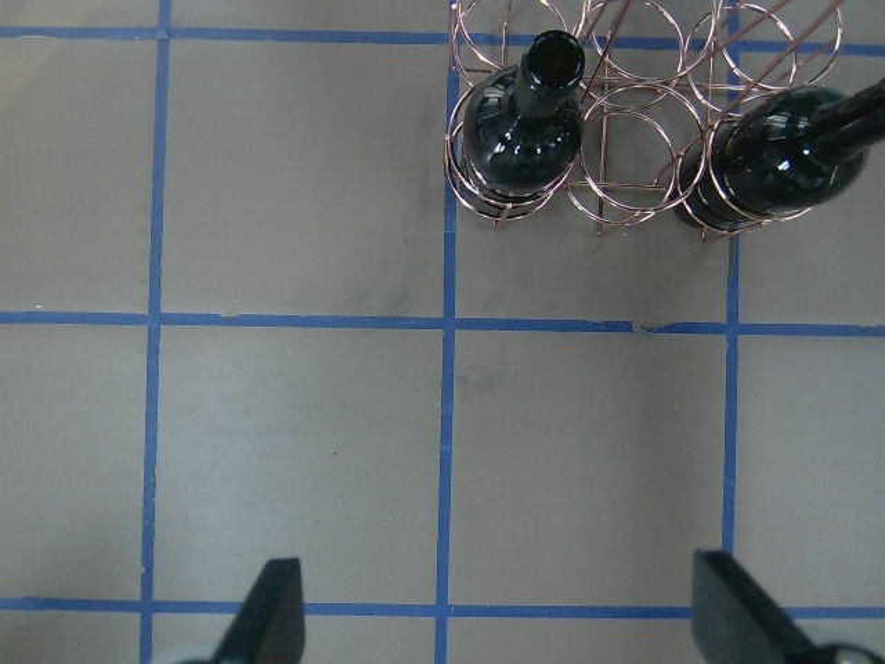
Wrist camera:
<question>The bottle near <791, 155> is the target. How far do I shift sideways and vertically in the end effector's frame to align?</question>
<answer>Move the gripper 18.3 cm right and 13.9 cm up.</answer>
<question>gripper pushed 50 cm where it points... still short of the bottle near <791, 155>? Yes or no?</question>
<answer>No.</answer>
